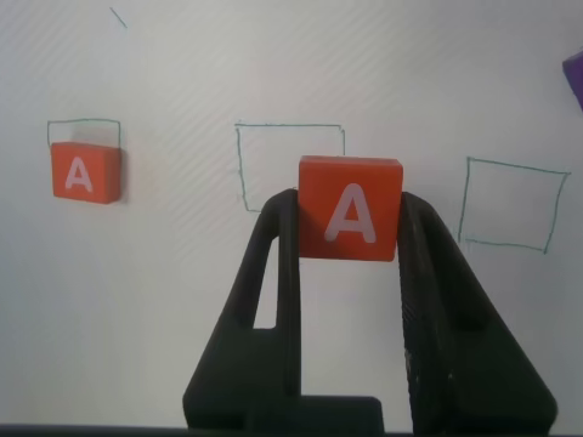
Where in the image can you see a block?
(350,208)

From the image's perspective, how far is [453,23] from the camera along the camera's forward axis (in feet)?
0.61

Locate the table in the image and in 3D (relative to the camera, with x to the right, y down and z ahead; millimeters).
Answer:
[175, 316], at (-72, 61, 249)

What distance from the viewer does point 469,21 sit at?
185 millimetres

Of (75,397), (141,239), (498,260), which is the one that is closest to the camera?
(498,260)

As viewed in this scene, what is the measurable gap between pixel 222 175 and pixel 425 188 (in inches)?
4.37

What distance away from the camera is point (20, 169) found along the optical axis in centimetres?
24.2

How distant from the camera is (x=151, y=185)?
0.756 ft

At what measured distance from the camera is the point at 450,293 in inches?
3.60

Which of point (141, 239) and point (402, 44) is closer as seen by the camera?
point (402, 44)

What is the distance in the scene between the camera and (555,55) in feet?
0.60

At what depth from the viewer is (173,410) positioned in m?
0.27

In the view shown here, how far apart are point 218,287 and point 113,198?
77 millimetres

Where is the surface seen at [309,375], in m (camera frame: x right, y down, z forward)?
(0.011, 0.098, 0.245)

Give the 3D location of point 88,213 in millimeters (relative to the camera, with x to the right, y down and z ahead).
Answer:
(-120, -3, 241)

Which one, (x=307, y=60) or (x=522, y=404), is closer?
(x=522, y=404)

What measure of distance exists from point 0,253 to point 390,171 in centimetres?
26.0

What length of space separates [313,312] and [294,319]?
0.15 m

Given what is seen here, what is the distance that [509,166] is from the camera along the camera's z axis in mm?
199
